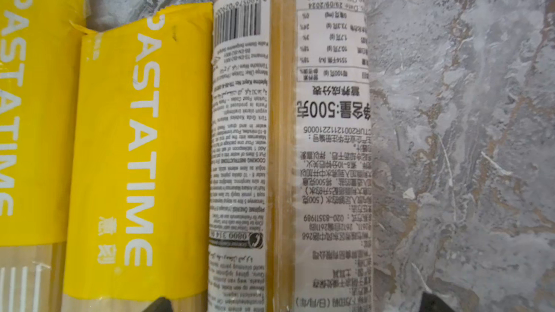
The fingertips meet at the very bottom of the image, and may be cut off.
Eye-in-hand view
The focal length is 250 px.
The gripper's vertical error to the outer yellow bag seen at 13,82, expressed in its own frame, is 63 millimetres up.
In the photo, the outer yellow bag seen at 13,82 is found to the left of the gripper.
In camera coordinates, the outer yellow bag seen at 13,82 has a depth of 146 millimetres.
